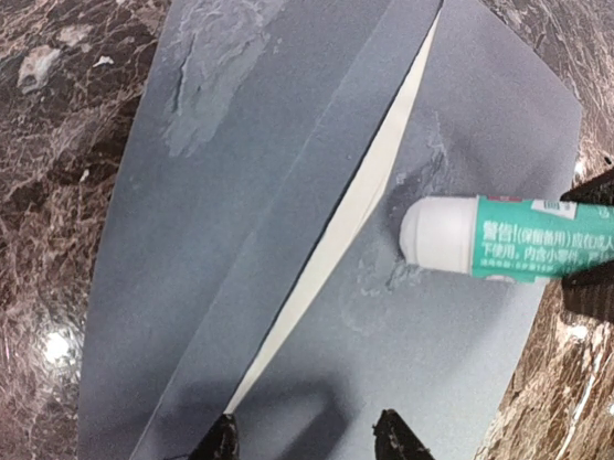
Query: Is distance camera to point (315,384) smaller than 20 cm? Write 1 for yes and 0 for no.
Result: 1
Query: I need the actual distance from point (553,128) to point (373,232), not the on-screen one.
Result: 0.111 m.
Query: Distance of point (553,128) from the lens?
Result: 0.146 m.
